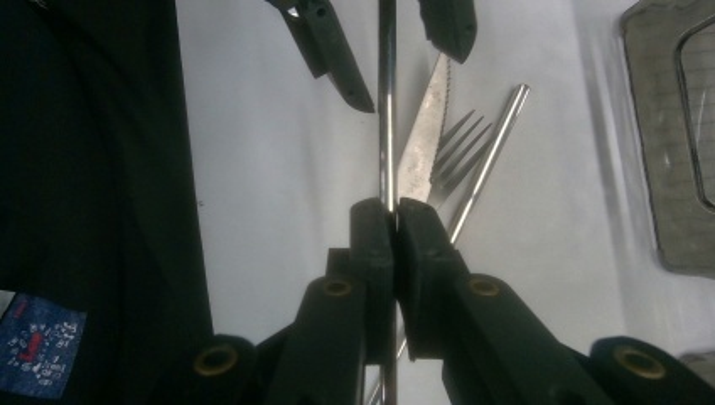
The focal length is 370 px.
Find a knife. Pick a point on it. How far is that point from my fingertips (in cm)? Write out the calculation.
Where the fingertips would meet: pixel (386, 224), depth ≈ 11.2 cm
Knife: pixel (424, 140), depth ≈ 18.3 cm
Forward = object depth - fingertip depth = 18.3 - 11.2 = 7.1 cm
Right of the fingertips ≈ 2.5 cm
Down from the fingertips ≈ -3.7 cm
Total distance = √(forward² + right² + down²) = √(7.1² + 2.5² + (-3.7)²) = 8.4 cm
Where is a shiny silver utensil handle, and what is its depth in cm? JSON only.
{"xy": [516, 98], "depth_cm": 20.4}
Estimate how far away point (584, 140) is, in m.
0.204
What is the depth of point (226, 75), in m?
0.195
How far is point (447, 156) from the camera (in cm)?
20.0
